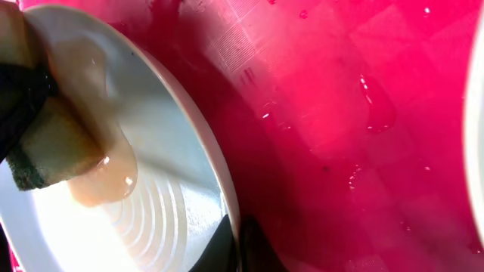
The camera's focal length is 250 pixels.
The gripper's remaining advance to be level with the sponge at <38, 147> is 2.9 cm.
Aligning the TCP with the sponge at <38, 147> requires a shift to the left.
